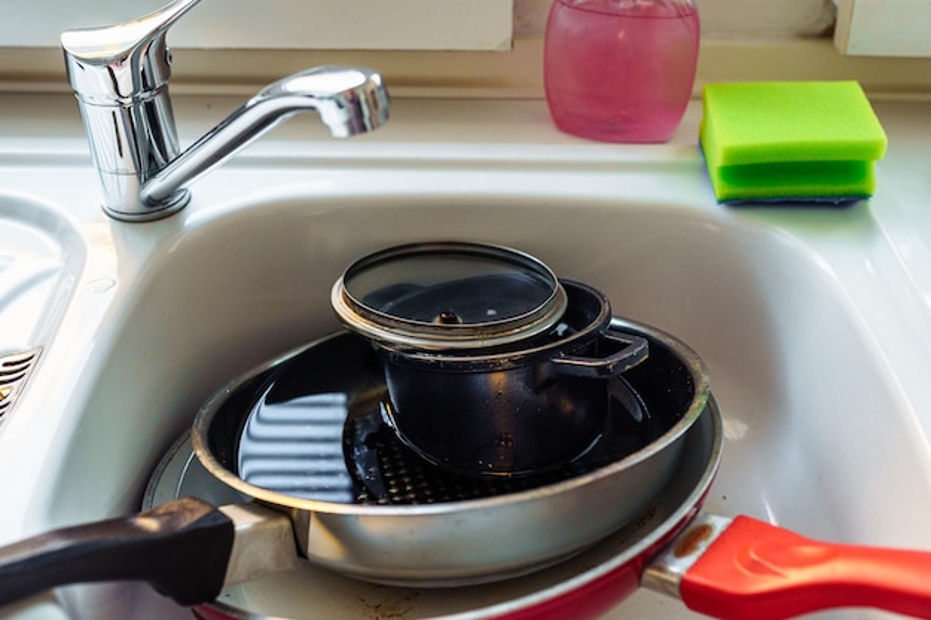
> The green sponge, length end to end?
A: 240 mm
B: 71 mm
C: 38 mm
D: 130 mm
D: 130 mm
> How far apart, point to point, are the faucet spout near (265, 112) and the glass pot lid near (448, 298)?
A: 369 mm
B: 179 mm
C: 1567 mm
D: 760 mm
B: 179 mm
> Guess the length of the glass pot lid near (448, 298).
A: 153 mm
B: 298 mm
A: 153 mm
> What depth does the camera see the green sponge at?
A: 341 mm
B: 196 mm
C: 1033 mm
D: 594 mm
C: 1033 mm
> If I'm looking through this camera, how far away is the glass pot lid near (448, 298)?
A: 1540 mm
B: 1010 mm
B: 1010 mm
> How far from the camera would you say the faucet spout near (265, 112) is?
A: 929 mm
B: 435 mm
A: 929 mm
